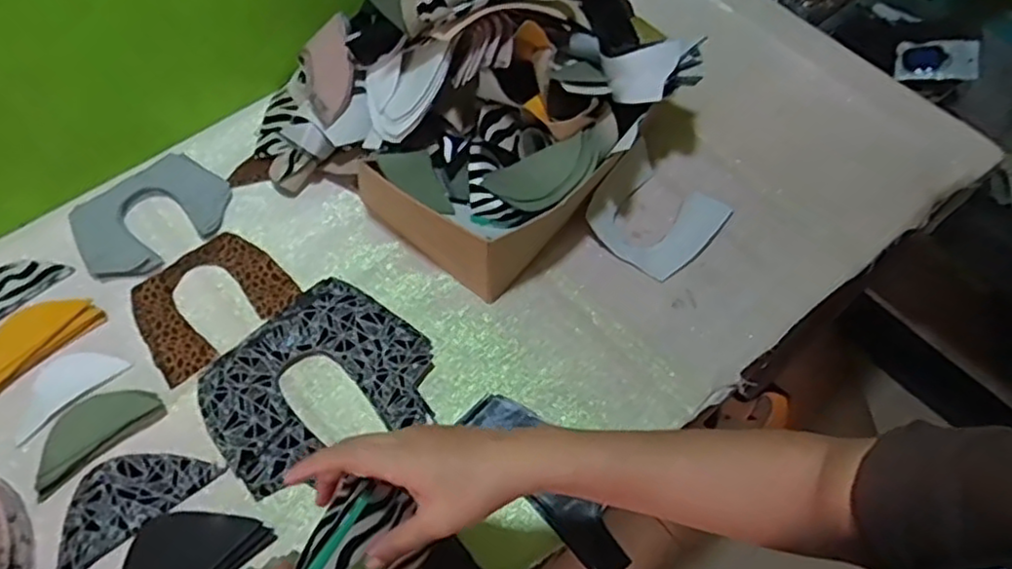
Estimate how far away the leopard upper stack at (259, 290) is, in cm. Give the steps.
Endpoints: (154, 364), (286, 272)
True size ≈ 16.2 cm
Size in the image = √((286 - 154)² + (364 - 272)²) = 161 px
Focal length ≈ 680 px
Depth = focal length × true size / size in the image = 680 × 16.2 / 161 = 68.4 cm
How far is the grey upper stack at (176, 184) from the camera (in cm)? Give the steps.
Endpoints: (84, 264), (228, 182)
True size ≈ 17.4 cm
Size in the image = √((228 - 84)² + (264 - 182)²) = 166 px
Depth = focal length × true size / size in the image = 680 × 17.4 / 166 = 71.3 cm
